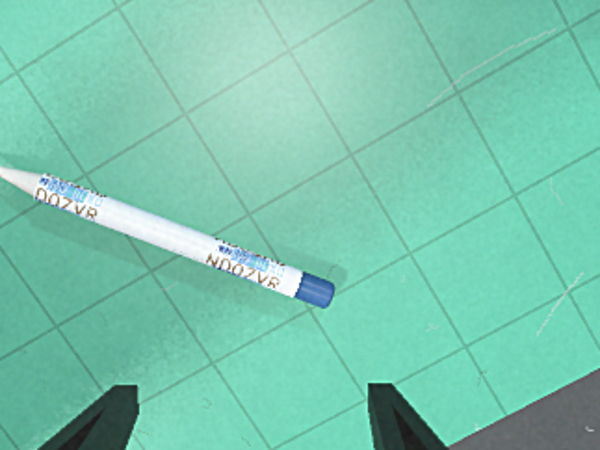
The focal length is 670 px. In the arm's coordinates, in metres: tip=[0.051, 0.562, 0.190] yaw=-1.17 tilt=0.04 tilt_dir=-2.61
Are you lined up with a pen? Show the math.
Pen: pixel (169, 235)
Going straight down, the gripper lands at: (272, 229)
Error right in the picture ~ -0.034 m
Error up in the picture ~ 0.001 m
Picture right, in the arm's axes = (cos(yaw), sin(yaw)) = (cos(-1.17), sin(-1.17)) = (0.390, -0.921)
Picture up, in the arm's axes = (-sin(yaw), cos(yaw)) = (0.921, 0.390)
Move = error right * picture right + error up * picture up = -0.034 * (0.390, -0.921) + 0.001 * (0.921, 0.390) = (-0.012, 0.032) m
New position = tip + move = (0.051, 0.562) + (-0.012, 0.032) = (0.039, 0.594) m
Length of the move = sqrt((-0.012)**2 + 0.032**2) = 0.034 m
Lined up (within 0.02 m)? 0.034 >= 0.02, so no
